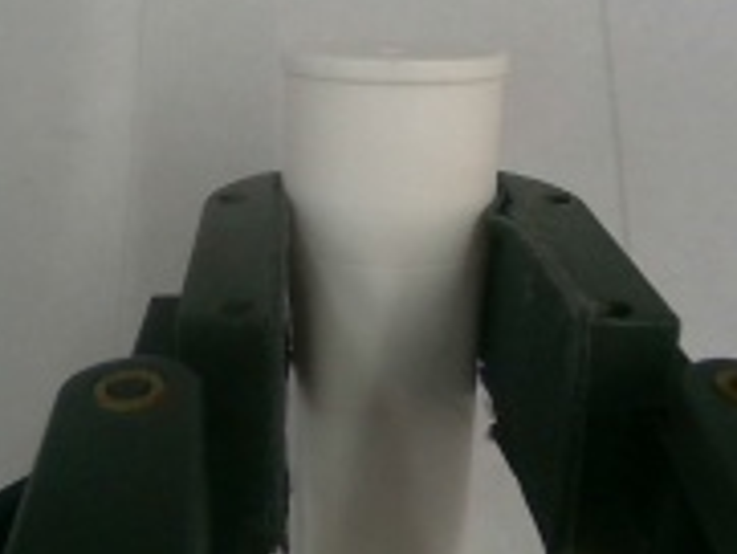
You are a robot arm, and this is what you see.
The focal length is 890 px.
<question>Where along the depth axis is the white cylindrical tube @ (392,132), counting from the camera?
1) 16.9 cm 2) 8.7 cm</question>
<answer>2</answer>
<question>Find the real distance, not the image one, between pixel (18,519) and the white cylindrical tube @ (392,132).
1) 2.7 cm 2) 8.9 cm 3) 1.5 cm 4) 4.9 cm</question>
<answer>4</answer>
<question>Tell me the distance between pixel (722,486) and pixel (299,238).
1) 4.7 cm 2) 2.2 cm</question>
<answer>1</answer>
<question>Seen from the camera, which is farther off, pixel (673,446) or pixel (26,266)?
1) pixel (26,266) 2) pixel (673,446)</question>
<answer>1</answer>
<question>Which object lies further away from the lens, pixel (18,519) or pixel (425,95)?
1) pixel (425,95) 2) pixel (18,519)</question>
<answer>1</answer>
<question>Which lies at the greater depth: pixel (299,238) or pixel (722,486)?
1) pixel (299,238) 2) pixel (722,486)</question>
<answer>1</answer>
